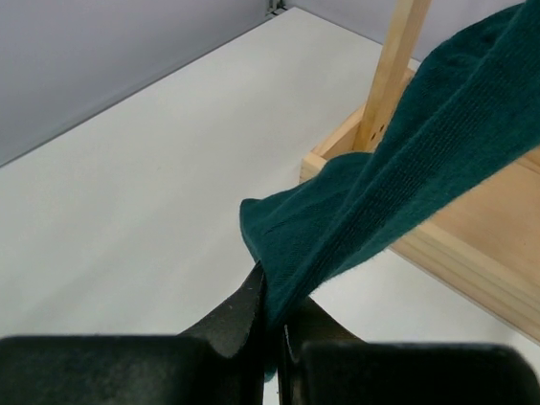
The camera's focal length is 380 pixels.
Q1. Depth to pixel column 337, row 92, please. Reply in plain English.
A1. 55.9 cm.

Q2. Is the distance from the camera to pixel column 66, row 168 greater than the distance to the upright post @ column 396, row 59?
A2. yes

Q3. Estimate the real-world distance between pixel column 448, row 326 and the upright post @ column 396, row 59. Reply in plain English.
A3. About 26.2 cm.

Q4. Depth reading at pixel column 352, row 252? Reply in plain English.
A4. It's about 8.9 cm away.

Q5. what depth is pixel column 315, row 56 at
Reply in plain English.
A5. It's 62.0 cm away.

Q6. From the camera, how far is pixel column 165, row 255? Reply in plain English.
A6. Estimated at 38.1 cm.

